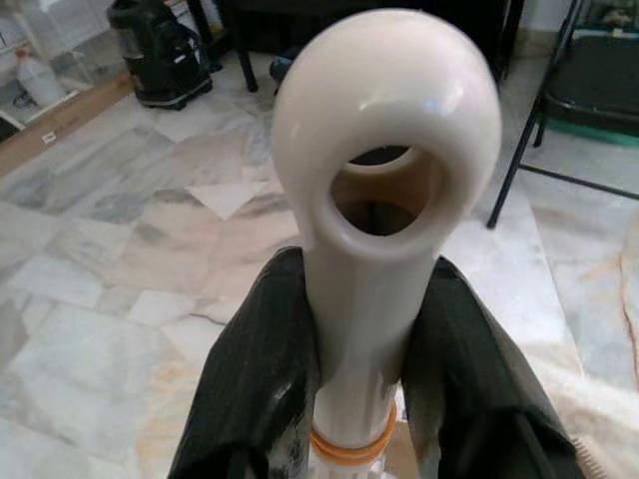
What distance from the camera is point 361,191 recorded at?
6.6 cm

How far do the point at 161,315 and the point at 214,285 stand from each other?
0.480 feet

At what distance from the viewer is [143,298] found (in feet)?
3.444

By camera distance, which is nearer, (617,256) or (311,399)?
(311,399)

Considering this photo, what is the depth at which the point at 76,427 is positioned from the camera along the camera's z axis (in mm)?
868

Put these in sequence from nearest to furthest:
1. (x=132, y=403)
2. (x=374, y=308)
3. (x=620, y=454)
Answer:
(x=374, y=308)
(x=620, y=454)
(x=132, y=403)

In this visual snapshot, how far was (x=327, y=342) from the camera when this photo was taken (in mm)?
72

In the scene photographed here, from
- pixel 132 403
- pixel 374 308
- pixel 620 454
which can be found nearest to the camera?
pixel 374 308

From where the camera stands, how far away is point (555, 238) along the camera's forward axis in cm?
100.6

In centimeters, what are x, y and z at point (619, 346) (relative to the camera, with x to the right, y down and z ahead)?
(60.8, 22.2, 83.4)

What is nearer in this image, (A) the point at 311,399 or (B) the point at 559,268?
(A) the point at 311,399

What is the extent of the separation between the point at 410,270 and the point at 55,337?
1.192 meters

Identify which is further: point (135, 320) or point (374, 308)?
point (135, 320)

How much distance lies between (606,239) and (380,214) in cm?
114.9

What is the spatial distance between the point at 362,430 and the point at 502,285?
945mm

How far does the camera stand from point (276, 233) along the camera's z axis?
1.133m

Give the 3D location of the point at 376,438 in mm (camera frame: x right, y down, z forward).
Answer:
(13, 50, 101)

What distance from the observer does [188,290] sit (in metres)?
1.048

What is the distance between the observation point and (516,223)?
1.046 m

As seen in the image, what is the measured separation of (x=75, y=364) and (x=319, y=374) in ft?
3.568

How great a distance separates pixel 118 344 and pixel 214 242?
0.349 m

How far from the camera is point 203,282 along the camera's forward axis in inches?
41.65

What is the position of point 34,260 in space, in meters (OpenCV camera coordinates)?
(-0.846, 0.065, 1.186)
